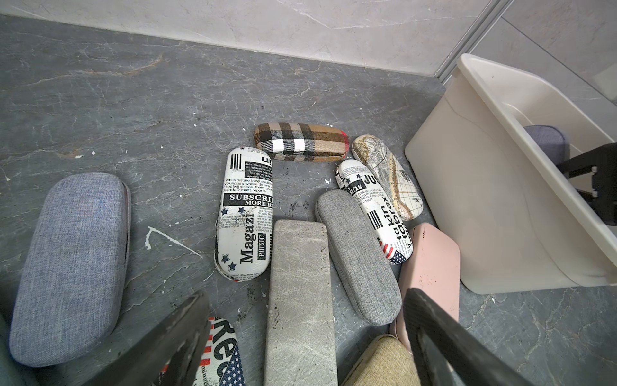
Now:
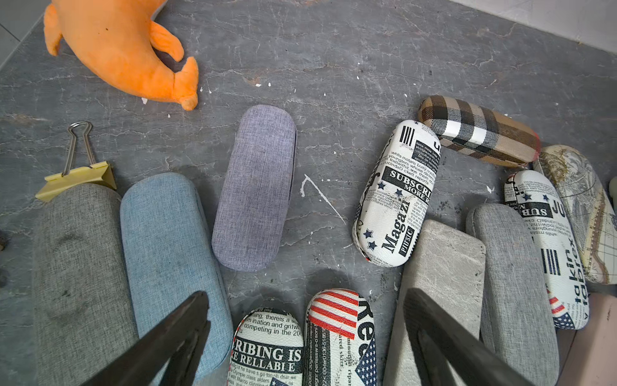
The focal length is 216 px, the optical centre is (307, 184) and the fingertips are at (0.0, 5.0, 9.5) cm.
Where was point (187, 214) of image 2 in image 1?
out of view
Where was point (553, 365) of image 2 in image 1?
[394, 292]
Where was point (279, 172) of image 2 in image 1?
[102, 234]
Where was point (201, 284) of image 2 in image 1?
out of view
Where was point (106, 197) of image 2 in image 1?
out of view
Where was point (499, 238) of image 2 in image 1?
[334, 216]
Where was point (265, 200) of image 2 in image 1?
[86, 268]
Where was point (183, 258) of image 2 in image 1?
out of view
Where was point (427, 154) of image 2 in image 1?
[258, 169]
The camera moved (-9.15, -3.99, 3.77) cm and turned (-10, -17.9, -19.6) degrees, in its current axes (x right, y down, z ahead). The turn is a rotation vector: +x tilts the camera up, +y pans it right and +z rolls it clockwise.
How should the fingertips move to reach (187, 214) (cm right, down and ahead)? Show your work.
Same point in image 1: out of view, so can't triangulate
Depth ≈ 18.8 cm
Right of the camera = (x - centre x) · depth / focal length = (187 - 307) · 18.8 / 216 = -10.4 cm
Down from the camera = (y - centre y) · depth / focal length = (214 - 184) · 18.8 / 216 = 2.6 cm
From the fingertips = (right, down, depth) - fingertips = (-10.4, 2.6, 18.8) - (0.0, 5.0, 9.5) = (-10.4, -2.4, 9.3) cm
If I closed now, would that point be between the fingertips? no
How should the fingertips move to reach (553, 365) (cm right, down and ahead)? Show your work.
Same point in image 1: (394, 292)
Lens distortion: small
With the camera's turn undone = (394, 292) rotated by (10, 17.9, 19.6) degrees = (431, 297)
Disparity in x = 431 - 553 = -122 px
Pixels from centre = 431 - 307 = 124 px
Depth = (focal length · move right - pixels from centre · move ahead) / disparity = (216 · (-9.15) - 124 · 3.77) / (-122) = (-1976.4 - 467.48) / (-122) = -2443.88 / (-122) = 20.0 cm
Right of the camera ≈ 22.8 cm
Down from the camera ≈ 15.7 cm
From the fingertips = (right, down, depth) - fingertips = (22.8, 15.7, 20.0) - (0.0, 5.0, 9.5) = (22.8, 10.7, 10.5) cm
If I closed now, would that point be between the fingertips? no
